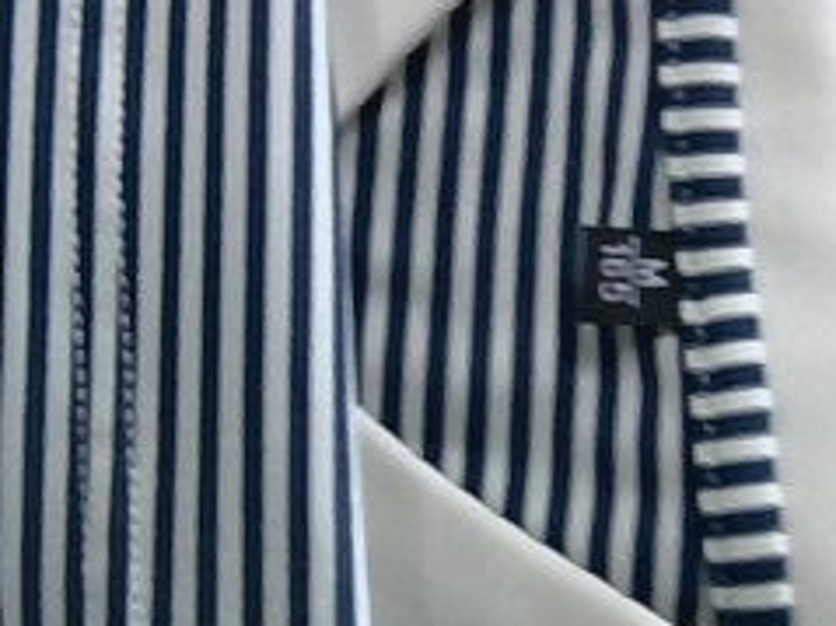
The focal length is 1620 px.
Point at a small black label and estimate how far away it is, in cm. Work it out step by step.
Position in the image: (624, 260)
Opposite edges: (578, 279), (673, 279)
Span in pixels = 673 - 578 = 95 px
Real span ~ 1.3 cm
Distance from the camera = focal length * real span / span in pixels = 1620 * 1.3 / 95 = 22.2 cm
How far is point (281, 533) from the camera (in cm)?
21.7
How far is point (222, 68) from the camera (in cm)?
22.5
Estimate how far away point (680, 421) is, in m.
0.226
